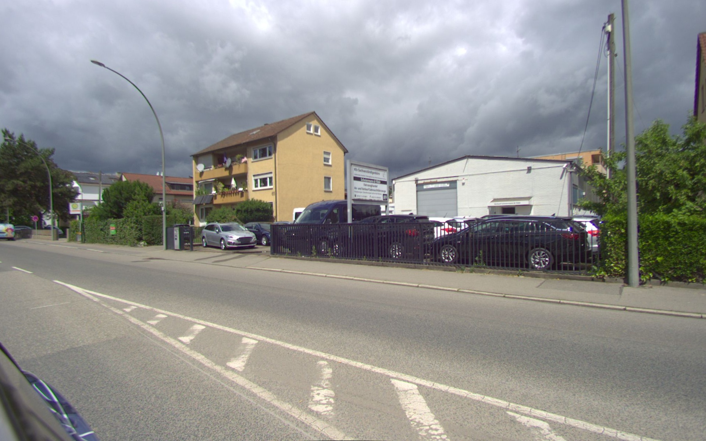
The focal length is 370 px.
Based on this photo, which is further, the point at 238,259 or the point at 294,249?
the point at 238,259

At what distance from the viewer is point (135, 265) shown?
566 inches

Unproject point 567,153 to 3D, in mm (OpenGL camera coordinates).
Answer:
(29693, 8701, -49447)

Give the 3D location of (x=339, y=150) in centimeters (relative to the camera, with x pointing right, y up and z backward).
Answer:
(-92, 742, -4056)

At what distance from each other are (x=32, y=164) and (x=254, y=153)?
28.3 metres

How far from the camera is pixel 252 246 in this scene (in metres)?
20.3

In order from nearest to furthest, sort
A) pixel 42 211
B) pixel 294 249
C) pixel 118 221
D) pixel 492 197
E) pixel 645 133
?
pixel 645 133, pixel 294 249, pixel 118 221, pixel 492 197, pixel 42 211

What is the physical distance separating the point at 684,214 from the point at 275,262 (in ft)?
38.7

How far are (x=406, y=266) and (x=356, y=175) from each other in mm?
4276

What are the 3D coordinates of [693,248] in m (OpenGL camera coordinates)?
(6.98, -0.57, -7.41)

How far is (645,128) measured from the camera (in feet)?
30.3

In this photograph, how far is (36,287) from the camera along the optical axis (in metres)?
9.07

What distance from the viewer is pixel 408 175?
34909 mm

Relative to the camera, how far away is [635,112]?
313 inches

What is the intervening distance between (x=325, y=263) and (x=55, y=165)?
5742 cm

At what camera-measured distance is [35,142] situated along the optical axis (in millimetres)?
44689

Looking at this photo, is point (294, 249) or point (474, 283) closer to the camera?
point (474, 283)

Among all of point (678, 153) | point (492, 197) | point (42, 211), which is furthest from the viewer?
point (42, 211)

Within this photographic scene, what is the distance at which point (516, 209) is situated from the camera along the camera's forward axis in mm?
28808

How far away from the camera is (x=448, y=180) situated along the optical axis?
32447 millimetres

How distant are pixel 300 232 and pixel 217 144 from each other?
3418 centimetres

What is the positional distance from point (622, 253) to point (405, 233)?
5.64 metres

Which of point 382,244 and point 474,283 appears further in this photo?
point 382,244
